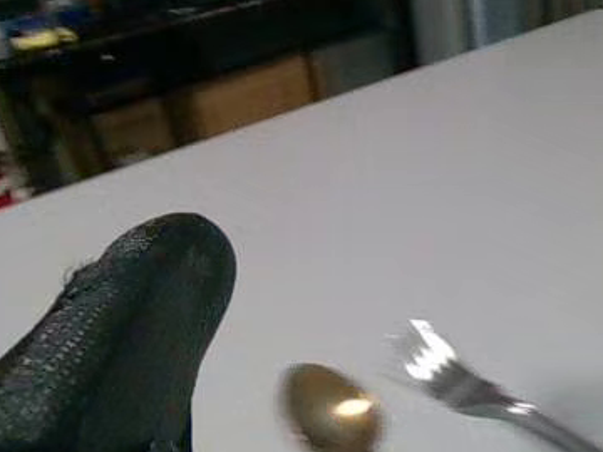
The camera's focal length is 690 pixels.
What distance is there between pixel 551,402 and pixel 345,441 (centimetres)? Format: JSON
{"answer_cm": 9.2}
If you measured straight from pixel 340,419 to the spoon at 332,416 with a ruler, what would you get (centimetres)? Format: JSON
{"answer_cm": 0.4}
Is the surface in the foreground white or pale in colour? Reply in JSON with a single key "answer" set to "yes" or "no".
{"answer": "yes"}
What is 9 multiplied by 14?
It is 126
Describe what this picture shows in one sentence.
A dark, textured gripper finger reaches over a white surface holding a spoon and a fork, with a blurry, cluttered area in the background.
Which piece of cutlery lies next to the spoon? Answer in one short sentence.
The fork lies next to the spoon.
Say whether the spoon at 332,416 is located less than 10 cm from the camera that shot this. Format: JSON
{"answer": false}
